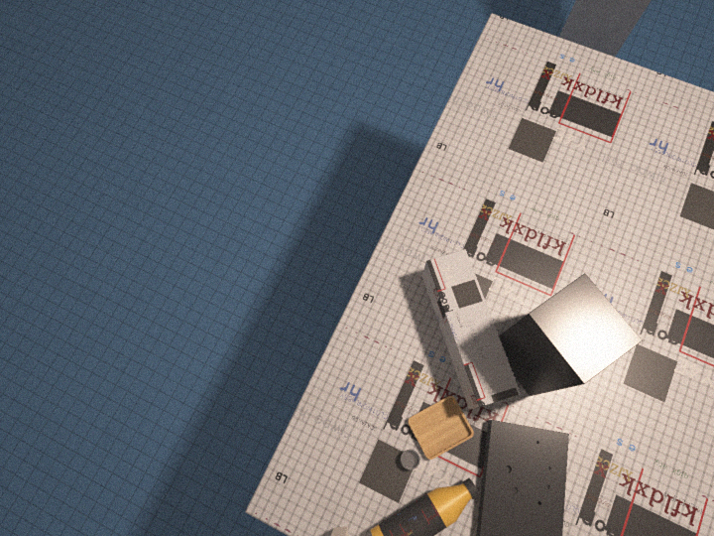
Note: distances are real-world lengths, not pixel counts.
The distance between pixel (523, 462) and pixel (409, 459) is 18.2 cm.
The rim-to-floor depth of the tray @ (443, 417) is 1.1 cm.
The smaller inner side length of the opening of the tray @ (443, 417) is 6.8 cm.
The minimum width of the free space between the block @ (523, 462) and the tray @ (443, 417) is 2.4 cm.
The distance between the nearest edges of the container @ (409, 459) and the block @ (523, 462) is 10.5 cm.
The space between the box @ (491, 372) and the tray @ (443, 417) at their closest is 1.4 cm.
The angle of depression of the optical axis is 73°.
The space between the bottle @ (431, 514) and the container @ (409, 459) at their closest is 4.1 cm.
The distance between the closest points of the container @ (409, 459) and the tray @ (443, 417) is 0.9 cm.
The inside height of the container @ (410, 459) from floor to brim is 1.3 cm.
